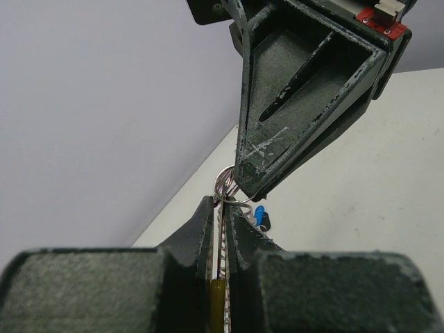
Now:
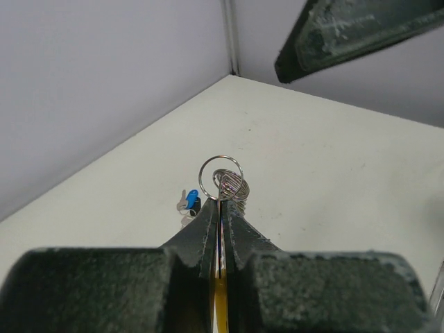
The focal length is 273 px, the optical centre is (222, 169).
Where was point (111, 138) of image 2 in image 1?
[177, 179]
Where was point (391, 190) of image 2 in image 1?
out of view
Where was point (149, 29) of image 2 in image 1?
[183, 75]
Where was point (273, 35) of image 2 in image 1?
hidden
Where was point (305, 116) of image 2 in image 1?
hidden
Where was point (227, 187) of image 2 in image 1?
moved
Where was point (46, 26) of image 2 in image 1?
[104, 104]
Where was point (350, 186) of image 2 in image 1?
[427, 158]
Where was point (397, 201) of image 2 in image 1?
out of view
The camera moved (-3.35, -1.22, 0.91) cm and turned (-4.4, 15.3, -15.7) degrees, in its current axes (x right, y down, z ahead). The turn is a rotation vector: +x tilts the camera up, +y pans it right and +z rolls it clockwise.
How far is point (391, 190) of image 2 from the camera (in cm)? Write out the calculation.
In image 1: out of view, so can't triangulate
Estimated depth ~ 48.8 cm
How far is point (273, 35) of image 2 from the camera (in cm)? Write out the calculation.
In image 1: hidden, so can't triangulate
Estimated depth ~ 79.6 cm
